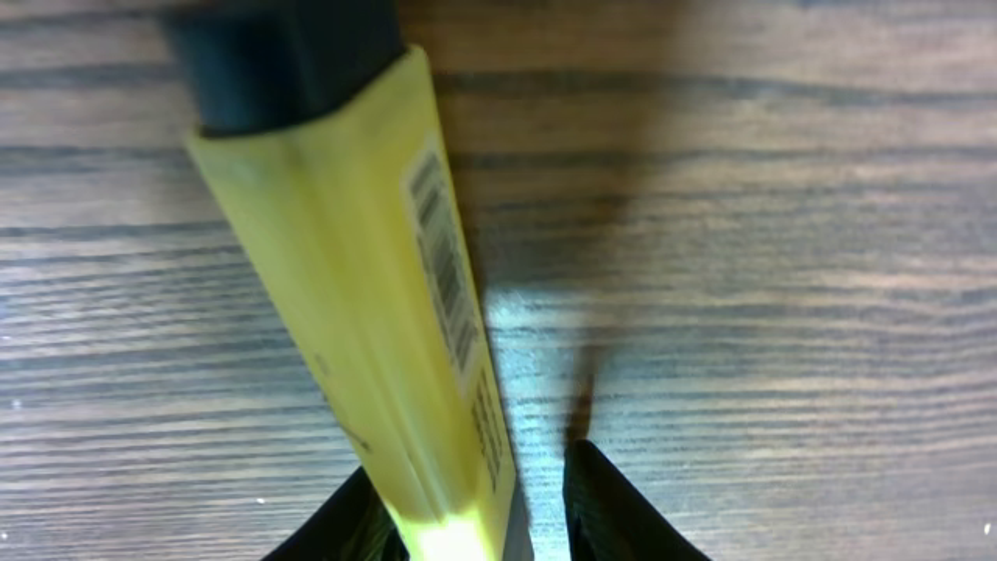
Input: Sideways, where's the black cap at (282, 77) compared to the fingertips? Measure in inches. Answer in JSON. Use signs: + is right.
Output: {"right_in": -0.8}
